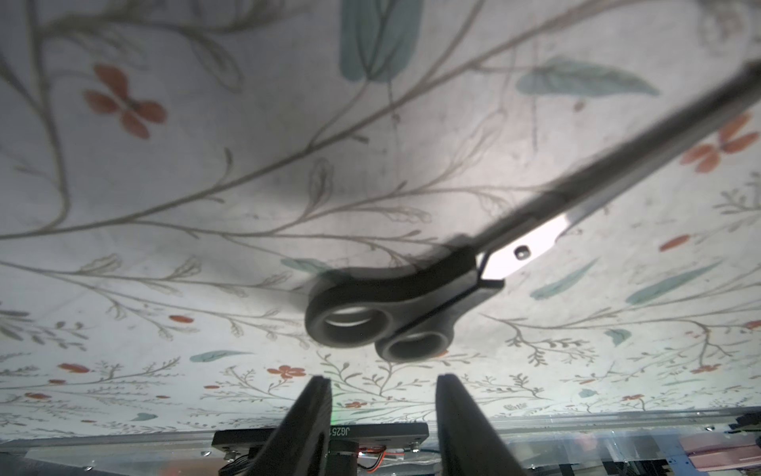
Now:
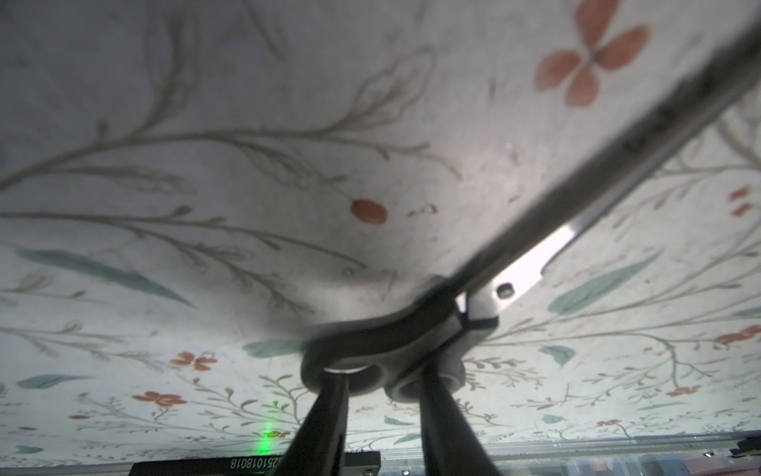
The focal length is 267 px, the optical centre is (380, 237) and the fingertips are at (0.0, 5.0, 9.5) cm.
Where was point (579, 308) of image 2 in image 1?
[649, 300]
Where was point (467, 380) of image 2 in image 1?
[537, 358]
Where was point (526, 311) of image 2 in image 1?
[608, 302]
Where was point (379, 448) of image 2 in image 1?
[429, 420]
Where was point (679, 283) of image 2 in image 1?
[730, 281]
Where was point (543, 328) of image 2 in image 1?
[615, 315]
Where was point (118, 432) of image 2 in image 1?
[230, 401]
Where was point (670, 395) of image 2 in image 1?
[693, 372]
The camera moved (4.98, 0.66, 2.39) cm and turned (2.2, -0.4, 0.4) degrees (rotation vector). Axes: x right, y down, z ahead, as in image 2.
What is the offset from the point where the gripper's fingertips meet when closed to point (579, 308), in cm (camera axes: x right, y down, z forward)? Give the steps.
Match in image 1: (649, 300)
Lens distortion: small
With the camera's turn undone = (649, 300) rotated by (-2.2, 0.4, -0.4) degrees = (656, 309)
Shift in x = 656 - 579 = 77 px
Pixels from centre = 656 - 380 = 276 px
Depth = (focal length * move right - pixels from centre * move ahead) / shift = (267 * 4.98 - 276 * 2.39) / 77 = (1329.66 - 659.64) / 77 = 670.02 / 77 = 8.7 cm
Right of the camera = (x - centre x) * depth / focal length = (579 - 380) * 8.7 / 267 = 6.5 cm
Down from the camera = (y - centre y) * depth / focal length = (308 - 237) * 8.7 / 267 = 2.3 cm
Offset = (right, down, depth) - fingertips = (6.5, 2.3, 8.7) - (0.0, 5.0, 9.5) = (6.5, -2.7, -0.8) cm
Between the fingers? no
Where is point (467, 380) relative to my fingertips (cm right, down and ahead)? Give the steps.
Match in image 1: (537, 358)
Lens distortion: small
With the camera's turn undone = (537, 358) rotated by (-2.2, 0.4, -0.4) degrees = (543, 370)
Shift in x = 543 - 467 = 76 px
Pixels from centre = 543 - 380 = 163 px
Depth = (focal length * move right - pixels from centre * move ahead) / shift = (267 * 4.98 - 163 * 2.39) / 76 = (1329.66 - 389.57) / 76 = 940.09 / 76 = 12.4 cm
Right of the camera ~ 4.1 cm
Down from the camera ~ 6.3 cm
Offset = (right, down, depth) - fingertips = (4.1, 6.3, 12.4) - (0.0, 5.0, 9.5) = (4.1, 1.3, 2.9) cm
Between the fingers? no
